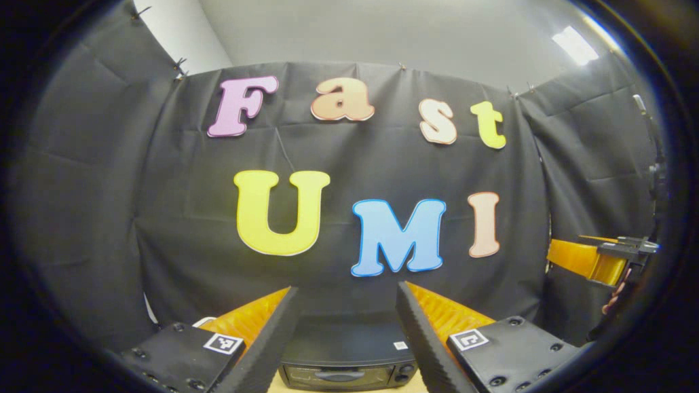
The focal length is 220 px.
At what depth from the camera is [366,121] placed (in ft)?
2.52

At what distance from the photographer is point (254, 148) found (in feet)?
2.36

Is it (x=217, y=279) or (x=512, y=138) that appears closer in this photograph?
(x=217, y=279)

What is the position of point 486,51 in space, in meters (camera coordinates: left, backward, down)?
(-1.496, -1.452, -1.729)

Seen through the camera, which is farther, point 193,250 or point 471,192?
point 471,192

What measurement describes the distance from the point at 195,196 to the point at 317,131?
53.4 centimetres

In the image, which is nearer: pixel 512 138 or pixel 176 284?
pixel 176 284

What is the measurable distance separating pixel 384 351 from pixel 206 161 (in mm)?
888

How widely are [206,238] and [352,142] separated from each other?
2.186 ft

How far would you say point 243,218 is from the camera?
667 millimetres

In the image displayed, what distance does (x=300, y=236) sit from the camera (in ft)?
2.24

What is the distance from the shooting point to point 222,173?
0.69 m

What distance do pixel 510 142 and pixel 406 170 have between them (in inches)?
24.89

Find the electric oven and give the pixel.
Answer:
(347, 364)

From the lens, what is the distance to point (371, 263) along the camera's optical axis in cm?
70.5

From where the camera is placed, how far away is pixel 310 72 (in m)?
0.80

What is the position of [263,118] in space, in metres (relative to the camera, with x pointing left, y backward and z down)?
(0.333, -0.748, -0.344)

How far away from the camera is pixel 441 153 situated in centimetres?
78.1
